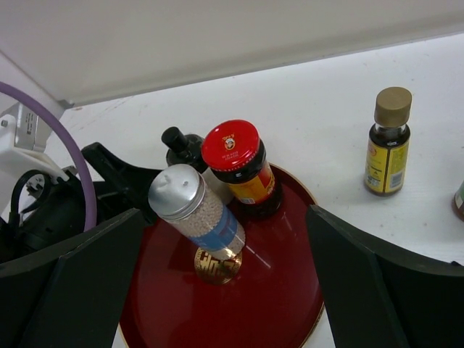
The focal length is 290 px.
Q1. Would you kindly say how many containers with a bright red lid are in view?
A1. There is one container with a bright red lid.

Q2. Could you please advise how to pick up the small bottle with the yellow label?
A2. Grip its sides gently, keeping it upright.

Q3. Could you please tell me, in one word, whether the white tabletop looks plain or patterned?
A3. Plain

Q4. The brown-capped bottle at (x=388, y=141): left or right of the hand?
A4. right

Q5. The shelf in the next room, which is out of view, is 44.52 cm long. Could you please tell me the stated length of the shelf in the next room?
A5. The shelf in the next room is stated to be 44.52 cm long.

